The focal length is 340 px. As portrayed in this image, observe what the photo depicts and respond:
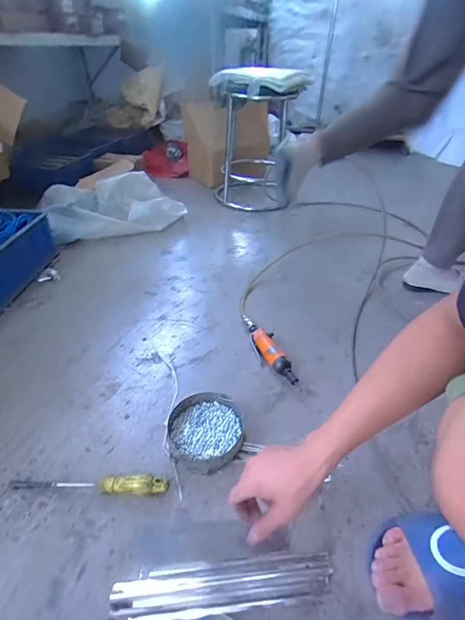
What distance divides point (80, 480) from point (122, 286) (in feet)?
1.924

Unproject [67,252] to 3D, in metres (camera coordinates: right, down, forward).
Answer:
(-0.569, -0.198, 1.182)

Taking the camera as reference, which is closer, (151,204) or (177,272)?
(177,272)

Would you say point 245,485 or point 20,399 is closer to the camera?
point 245,485

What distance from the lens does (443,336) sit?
37.3 cm

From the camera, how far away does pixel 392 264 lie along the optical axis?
120.2 cm

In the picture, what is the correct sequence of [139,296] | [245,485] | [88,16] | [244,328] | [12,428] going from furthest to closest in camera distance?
[88,16] > [139,296] > [244,328] > [12,428] > [245,485]

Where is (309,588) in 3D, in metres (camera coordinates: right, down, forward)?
(0.103, 0.375, 0.460)

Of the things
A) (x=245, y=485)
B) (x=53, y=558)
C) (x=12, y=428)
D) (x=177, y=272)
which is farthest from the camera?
(x=177, y=272)

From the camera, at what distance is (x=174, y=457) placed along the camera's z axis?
0.599m

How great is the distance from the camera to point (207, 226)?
1386 millimetres

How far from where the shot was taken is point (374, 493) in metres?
0.569

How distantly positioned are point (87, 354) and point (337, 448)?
62.4 cm

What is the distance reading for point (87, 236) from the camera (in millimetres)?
1238

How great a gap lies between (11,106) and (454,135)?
161.0 cm

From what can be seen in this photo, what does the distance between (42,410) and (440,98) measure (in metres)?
1.341

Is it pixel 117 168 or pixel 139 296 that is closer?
pixel 139 296

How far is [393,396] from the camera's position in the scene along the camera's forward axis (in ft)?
1.304

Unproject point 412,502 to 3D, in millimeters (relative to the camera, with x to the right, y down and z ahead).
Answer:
(298, 320, 568)

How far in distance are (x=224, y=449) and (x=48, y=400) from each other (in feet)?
1.266

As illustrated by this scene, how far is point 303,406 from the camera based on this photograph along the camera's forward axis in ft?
2.271

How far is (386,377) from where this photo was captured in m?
0.399

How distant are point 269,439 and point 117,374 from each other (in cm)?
36.3
